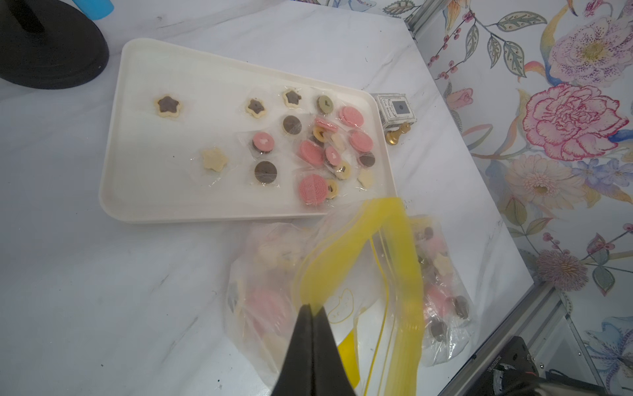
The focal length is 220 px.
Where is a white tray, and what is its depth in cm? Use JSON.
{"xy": [150, 190], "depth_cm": 25.2}
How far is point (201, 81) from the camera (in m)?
0.316
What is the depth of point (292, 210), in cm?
31.1
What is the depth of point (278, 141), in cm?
33.4
